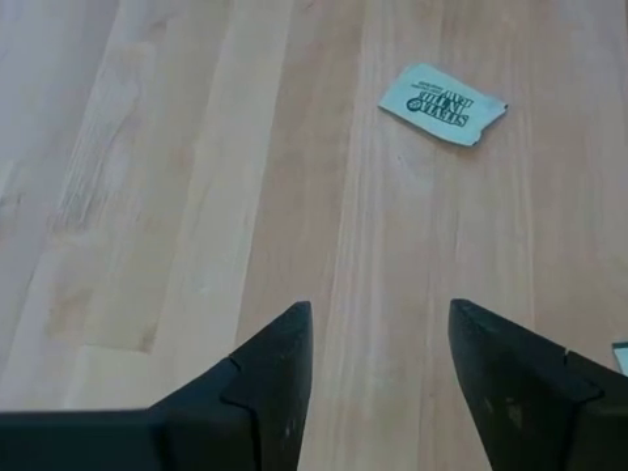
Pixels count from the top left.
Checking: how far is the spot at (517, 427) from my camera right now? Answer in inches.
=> Estimated at 2.8 in.
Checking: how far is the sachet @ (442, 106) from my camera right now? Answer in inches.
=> Estimated at 8.7 in.
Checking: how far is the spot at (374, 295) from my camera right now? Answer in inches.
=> Estimated at 8.0 in.
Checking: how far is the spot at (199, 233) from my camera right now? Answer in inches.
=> Estimated at 9.5 in.
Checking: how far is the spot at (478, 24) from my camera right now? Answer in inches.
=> Estimated at 9.2 in.
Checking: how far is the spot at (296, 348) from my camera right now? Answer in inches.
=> Estimated at 3.2 in.
